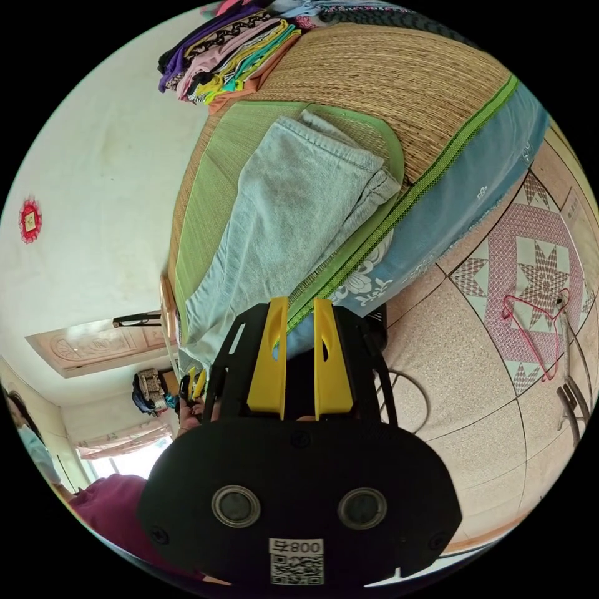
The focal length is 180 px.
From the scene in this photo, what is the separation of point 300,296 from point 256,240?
0.131 metres

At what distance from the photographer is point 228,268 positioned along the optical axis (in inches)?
15.61

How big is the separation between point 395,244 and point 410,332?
67.7 centimetres

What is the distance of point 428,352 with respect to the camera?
66.0cm

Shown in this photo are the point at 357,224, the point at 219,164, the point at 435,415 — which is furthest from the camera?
the point at 435,415

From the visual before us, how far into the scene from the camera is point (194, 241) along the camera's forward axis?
0.641 m

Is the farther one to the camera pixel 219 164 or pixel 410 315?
pixel 410 315

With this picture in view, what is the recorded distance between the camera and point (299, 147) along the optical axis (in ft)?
0.675

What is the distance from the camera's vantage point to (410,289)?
67.9 cm

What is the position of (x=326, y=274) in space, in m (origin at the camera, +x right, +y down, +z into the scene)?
(0.033, -0.039, 0.236)

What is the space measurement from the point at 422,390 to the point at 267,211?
0.976m

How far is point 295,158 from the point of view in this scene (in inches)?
8.38

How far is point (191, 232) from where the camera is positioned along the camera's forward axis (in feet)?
2.185

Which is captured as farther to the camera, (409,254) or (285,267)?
(285,267)

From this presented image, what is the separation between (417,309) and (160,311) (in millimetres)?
2149

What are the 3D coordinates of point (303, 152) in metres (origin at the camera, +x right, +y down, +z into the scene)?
(0.002, -0.226, 0.205)

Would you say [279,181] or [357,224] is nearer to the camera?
[357,224]

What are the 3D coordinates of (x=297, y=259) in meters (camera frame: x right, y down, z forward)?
(-0.008, -0.063, 0.247)

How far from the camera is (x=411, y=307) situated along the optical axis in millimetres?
690

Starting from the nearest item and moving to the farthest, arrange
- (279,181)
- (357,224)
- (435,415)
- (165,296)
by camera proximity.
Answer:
1. (357,224)
2. (279,181)
3. (435,415)
4. (165,296)

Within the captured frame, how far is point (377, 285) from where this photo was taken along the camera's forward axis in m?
0.235

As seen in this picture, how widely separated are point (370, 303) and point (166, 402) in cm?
337.2

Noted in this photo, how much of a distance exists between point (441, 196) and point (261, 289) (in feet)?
1.065
